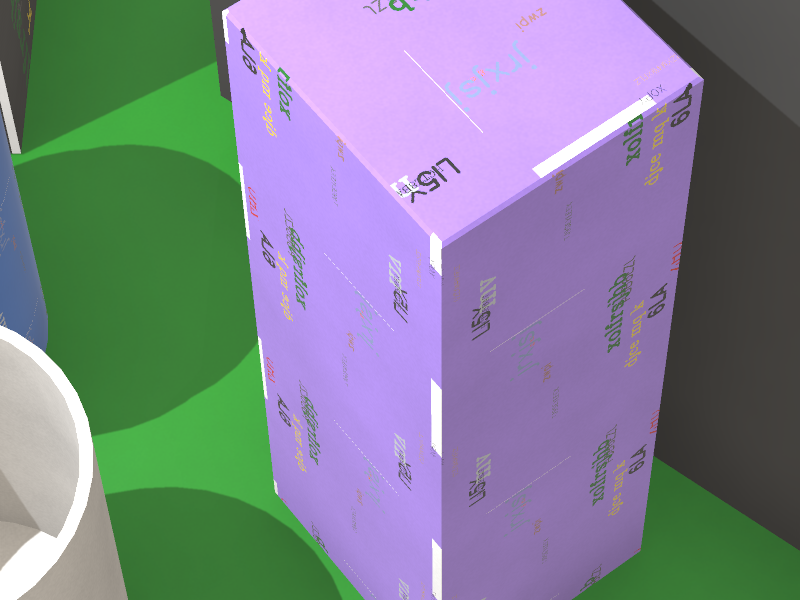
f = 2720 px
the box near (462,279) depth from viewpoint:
52.7 centimeters
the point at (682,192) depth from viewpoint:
56.4 centimeters
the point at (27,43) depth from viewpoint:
78.7 centimeters
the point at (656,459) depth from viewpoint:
72.0 centimeters
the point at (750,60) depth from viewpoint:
56.4 centimeters
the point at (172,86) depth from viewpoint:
78.8 centimeters
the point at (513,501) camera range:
62.5 centimeters
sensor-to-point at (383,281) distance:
55.1 centimeters
